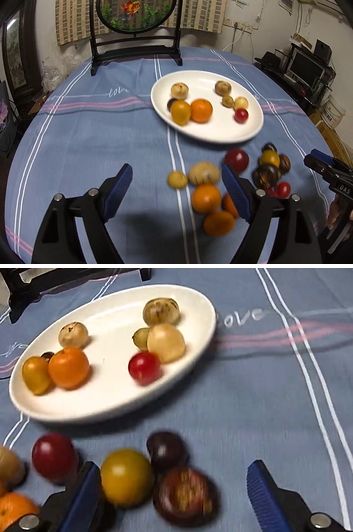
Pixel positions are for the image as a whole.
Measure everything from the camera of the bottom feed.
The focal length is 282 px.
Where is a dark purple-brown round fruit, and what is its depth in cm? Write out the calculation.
Position in the image: (186, 496)
Edges: (155, 502), (210, 487)
Apparent size = sqrt((210 - 155)^2 + (502 - 487)^2) = 57 px
True size: about 3.5 cm
Distance = focal length * true size / apparent size = 282 * 3.5 / 57 = 17.3 cm
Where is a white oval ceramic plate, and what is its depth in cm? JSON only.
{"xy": [105, 407], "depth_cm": 21.8}
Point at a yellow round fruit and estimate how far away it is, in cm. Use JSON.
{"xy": [126, 477], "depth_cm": 17.1}
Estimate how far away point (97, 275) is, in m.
0.62
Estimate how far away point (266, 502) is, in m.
0.09
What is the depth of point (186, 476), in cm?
17.3
